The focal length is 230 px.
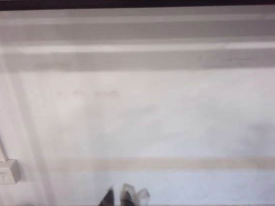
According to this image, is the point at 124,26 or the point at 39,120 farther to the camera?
the point at 39,120

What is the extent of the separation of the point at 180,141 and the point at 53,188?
12.24 inches

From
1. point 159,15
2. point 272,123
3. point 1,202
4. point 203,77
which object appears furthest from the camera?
point 1,202

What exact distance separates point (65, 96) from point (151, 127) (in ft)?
0.548

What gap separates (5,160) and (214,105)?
1.447ft

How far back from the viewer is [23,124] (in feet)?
1.448

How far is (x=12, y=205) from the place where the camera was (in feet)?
1.824

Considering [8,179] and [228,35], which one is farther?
[8,179]

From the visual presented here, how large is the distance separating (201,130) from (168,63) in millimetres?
149

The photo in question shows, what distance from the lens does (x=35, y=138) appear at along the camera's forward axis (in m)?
0.457

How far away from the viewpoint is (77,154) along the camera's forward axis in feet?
1.553

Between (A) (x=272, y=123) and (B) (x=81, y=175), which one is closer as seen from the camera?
(A) (x=272, y=123)

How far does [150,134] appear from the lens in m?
0.443

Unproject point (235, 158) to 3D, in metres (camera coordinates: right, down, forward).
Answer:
(0.198, 0.113, 0.463)

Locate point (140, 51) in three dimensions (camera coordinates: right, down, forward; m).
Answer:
(0.005, -0.083, 0.367)

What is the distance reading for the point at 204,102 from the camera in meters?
0.405

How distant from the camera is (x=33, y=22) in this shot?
35.3cm

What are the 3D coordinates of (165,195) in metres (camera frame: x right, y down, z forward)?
(0.065, 0.211, 0.522)

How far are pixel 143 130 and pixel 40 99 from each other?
195 millimetres

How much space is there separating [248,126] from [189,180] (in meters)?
0.171

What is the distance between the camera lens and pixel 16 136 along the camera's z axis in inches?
17.93

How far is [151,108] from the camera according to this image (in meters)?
0.415

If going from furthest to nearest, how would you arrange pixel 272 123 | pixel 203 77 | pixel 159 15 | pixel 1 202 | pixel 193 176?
pixel 1 202 > pixel 193 176 > pixel 272 123 > pixel 203 77 > pixel 159 15
